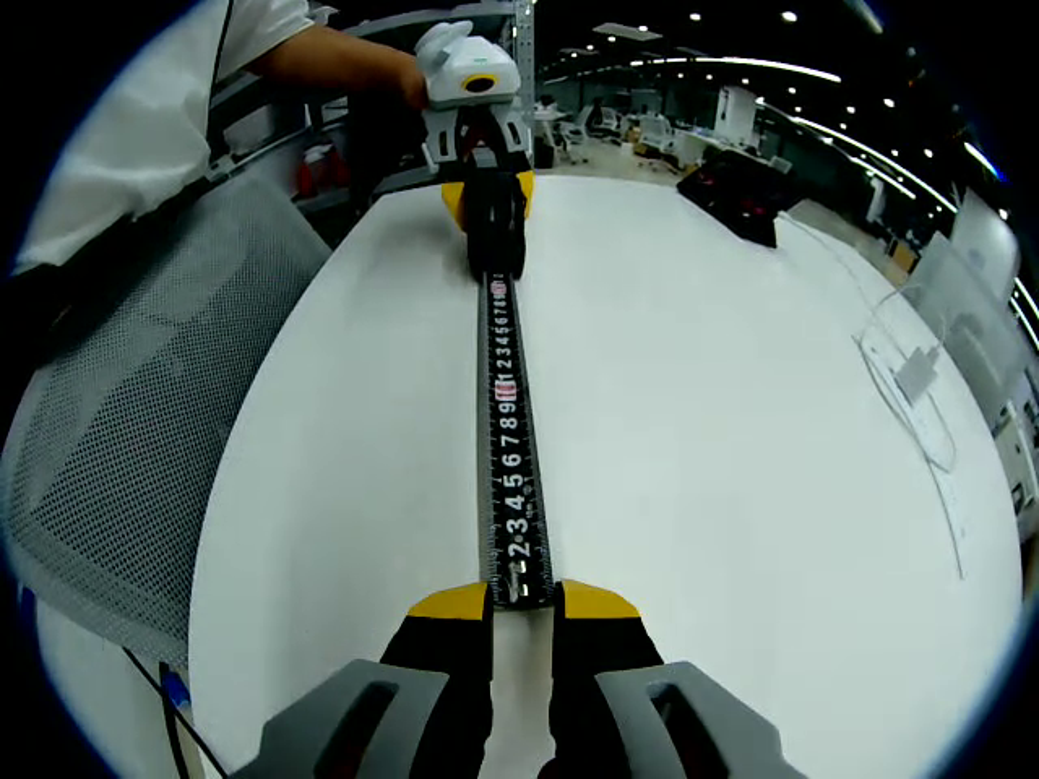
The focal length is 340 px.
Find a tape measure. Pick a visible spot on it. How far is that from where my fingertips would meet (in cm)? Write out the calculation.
Where the fingertips would meet: pixel (533, 570), depth ≈ 12.5 cm
Tape measure: pixel (517, 572), depth ≈ 11.9 cm
Forward = object depth − fingertip depth = 11.9 − 12.5 = -0.6 cm
Right of the fingertips ≈ -0.6 cm
Down from the fingertips ≈ -0.2 cm
Straight-line distance = √(forward² + right² + down²) = √((-0.6)² + (-0.6)² + (-0.2)²) = 0.9 cm
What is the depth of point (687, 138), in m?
2.939
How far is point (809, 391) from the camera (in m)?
0.194
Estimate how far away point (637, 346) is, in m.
0.215
